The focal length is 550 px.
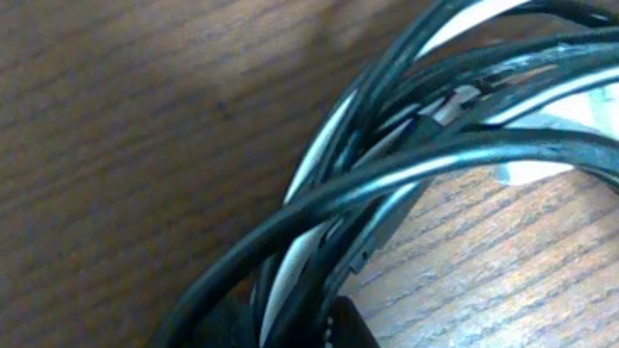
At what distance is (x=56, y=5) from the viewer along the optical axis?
10.1 cm

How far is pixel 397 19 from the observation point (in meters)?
0.112

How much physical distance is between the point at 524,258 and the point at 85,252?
85 mm

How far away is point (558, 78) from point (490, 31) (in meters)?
0.029

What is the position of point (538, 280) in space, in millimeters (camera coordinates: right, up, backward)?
(45, -21, -113)

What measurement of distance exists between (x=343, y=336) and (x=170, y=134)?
1.97 inches

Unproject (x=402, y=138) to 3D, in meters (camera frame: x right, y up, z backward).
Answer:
(0.016, 0.006, -0.093)

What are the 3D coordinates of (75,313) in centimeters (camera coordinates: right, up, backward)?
(-4.2, -2.5, -9.8)

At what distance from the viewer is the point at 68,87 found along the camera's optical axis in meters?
0.100

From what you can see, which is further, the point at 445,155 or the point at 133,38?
the point at 133,38

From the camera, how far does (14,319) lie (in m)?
0.096

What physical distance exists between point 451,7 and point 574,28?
0.034 m

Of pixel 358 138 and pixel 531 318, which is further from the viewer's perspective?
pixel 531 318

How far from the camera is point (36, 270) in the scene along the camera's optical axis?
9.7 cm

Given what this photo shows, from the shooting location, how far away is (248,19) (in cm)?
10.7

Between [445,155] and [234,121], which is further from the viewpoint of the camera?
[234,121]

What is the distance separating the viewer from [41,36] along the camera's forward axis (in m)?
0.100

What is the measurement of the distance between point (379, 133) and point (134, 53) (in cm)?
4.9

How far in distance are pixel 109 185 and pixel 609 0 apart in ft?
0.360

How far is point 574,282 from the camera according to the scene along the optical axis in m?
0.114

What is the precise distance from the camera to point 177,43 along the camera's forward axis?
4.10 inches
